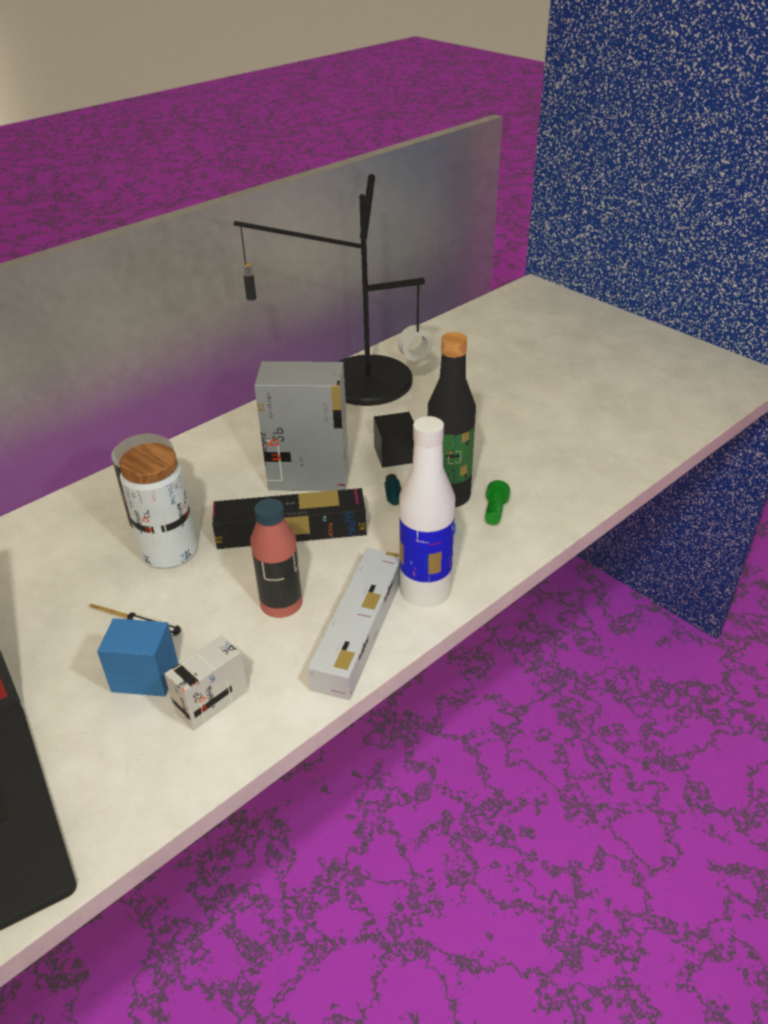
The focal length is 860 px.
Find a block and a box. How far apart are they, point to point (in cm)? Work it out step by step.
Block: at (137, 656), depth ≈ 85.2 cm
Box: at (300, 514), depth ≈ 105.0 cm
Difference in the image plane ≈ 20.0 cm
Depth difference = 105.0 − 85.2 = 19.8 cm
Distance = √(difference in the image plane² + depth difference²) = √(20.0² + 19.8²) = 28.1 cm
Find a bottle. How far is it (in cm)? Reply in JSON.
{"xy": [455, 415], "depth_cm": 103.1}
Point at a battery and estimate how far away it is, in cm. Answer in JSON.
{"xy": [249, 281], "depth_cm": 117.5}
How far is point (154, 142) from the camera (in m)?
4.40
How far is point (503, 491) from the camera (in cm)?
110.6
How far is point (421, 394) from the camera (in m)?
1.34
